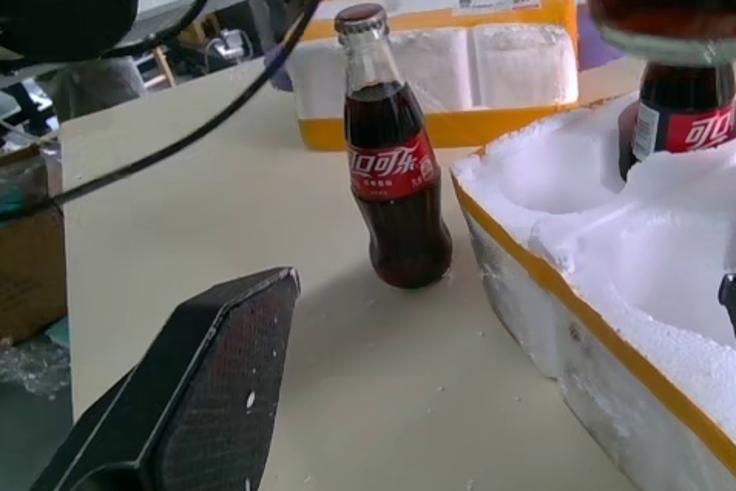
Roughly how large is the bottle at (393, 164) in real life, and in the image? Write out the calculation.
Real size ≈ 17.3 cm
Edge pixels: (368, 4), (413, 288)
Size in the image = √((413 - 368)² + (288 - 4)²) = 288 px
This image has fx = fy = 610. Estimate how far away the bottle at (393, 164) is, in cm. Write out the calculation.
Distance = focal length × real size / size in the image = 610 × 17.3 / 288 = 36.6 cm
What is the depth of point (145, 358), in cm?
6.9
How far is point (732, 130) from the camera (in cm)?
30.6
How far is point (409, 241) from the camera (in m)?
0.374
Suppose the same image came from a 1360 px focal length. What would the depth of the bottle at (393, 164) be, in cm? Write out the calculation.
Distance = focal length × real size / size in the image = 1360 × 17.3 / 288 = 81.7 cm
